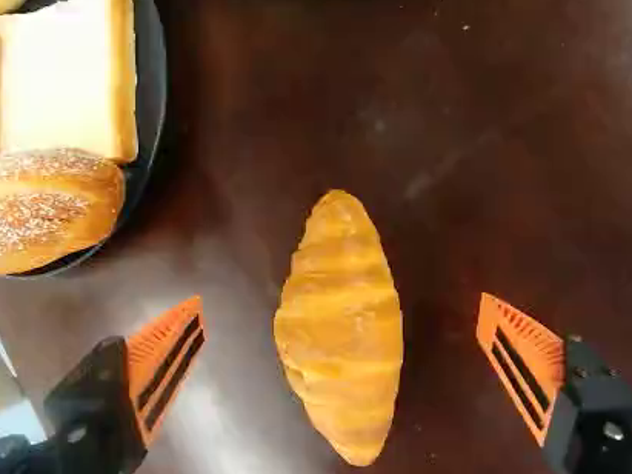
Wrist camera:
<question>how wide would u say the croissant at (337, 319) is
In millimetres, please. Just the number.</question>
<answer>64</answer>
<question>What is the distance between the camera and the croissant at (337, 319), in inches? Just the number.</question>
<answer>6.8</answer>
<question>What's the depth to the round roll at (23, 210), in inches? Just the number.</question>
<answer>7.5</answer>
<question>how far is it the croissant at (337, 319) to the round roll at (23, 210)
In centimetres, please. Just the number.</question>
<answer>17.4</answer>
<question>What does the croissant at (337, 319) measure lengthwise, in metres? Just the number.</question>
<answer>0.134</answer>
